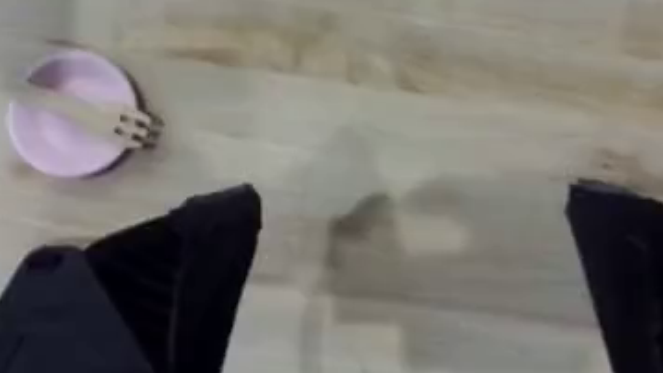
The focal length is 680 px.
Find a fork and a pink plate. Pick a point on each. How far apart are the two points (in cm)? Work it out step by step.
Fork: at (119, 124), depth ≈ 41.9 cm
Pink plate: at (71, 154), depth ≈ 42.7 cm
Gap in the image plane ≈ 3.8 cm
Depth gap = 42.7 - 41.9 = 0.8 cm
Total distance = √(gap in the image plane² + depth gap²) = √(3.8² + 0.8²) = 3.9 cm
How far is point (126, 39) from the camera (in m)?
0.443
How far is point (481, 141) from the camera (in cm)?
44.6
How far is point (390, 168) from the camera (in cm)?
44.2
